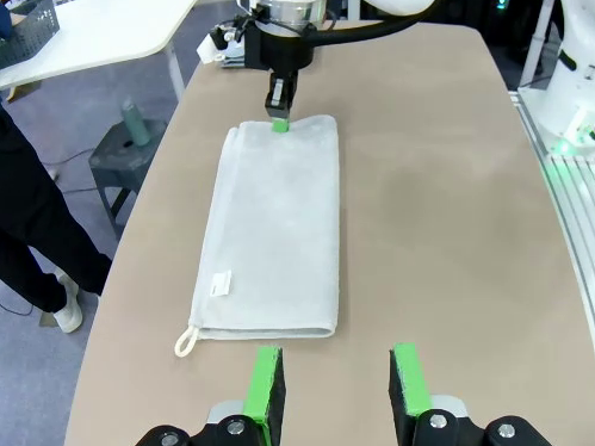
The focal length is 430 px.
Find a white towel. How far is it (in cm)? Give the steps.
Location: (268, 271)
Edges: (205, 236), (339, 236)
Size in the image = 339 - 205 = 134 px
Real size ≈ 17.0 cm
Depth = focal length * real size / size in the image = 430 * 17.0 / 134 = 54.6 cm
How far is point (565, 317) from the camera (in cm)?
46.1
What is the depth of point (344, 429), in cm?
40.1
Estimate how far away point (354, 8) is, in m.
1.661
